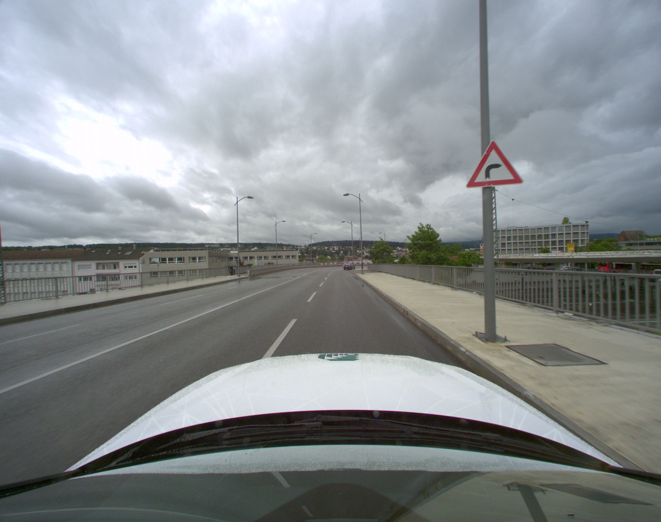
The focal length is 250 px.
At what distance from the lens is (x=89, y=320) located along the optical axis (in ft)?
23.9

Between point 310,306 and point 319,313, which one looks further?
point 310,306

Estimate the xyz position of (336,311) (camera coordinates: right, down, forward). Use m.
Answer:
(0.05, 1.55, 7.53)

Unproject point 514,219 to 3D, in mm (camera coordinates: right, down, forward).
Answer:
(13410, -2933, 18455)

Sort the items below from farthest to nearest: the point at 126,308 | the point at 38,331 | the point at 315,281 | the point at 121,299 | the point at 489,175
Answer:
1. the point at 315,281
2. the point at 121,299
3. the point at 126,308
4. the point at 38,331
5. the point at 489,175

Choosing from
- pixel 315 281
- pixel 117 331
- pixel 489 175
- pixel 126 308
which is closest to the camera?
pixel 489 175

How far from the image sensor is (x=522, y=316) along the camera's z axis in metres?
5.39

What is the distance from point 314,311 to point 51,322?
25.2 feet

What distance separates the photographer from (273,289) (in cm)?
1412

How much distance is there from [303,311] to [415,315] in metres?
3.26

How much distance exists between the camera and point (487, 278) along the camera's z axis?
8.23m

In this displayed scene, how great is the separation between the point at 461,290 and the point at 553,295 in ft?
13.8

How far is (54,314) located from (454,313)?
42.8ft

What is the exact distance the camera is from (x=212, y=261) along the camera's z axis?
6682 centimetres

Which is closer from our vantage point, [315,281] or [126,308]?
[126,308]

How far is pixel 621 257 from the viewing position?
28.6 metres

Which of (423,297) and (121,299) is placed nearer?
(423,297)

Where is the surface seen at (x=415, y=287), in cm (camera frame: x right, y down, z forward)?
(369, 129, 1138)

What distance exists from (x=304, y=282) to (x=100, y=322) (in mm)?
12571

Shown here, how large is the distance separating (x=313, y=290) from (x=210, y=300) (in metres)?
4.90

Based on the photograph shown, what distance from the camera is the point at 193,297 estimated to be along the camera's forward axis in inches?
462

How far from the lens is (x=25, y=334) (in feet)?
19.5

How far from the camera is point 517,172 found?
3.98 metres
